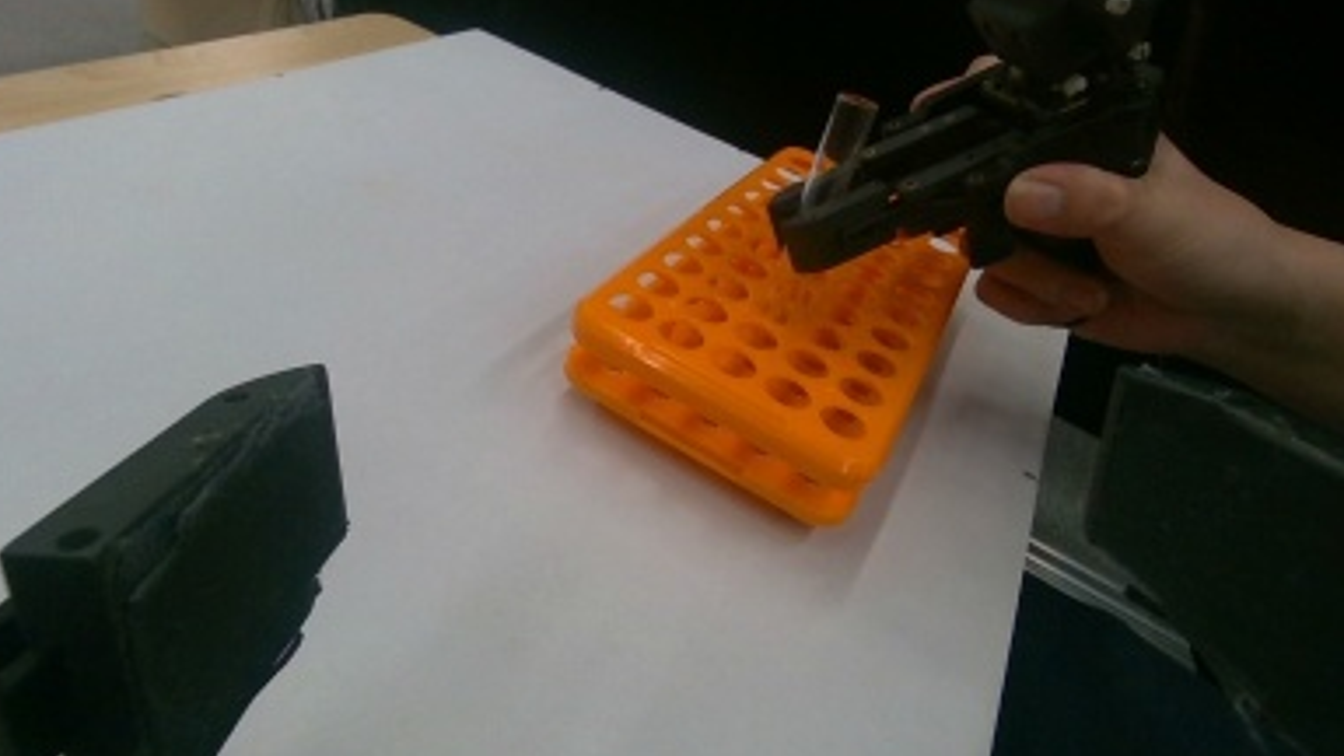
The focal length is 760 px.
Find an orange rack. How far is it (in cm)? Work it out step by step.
Pixel: (761, 358)
Endpoints: (652, 247), (911, 399)
Apparent span = √((911 - 652)² + (399 - 247)²) = 300 px
Actual span ≈ 12.2 cm
Depth = focal length · actual span / apparent span = 760 · 12.2 / 300 = 30.9 cm
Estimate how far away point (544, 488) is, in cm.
27.6
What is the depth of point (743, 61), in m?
1.114
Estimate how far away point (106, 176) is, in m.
0.357
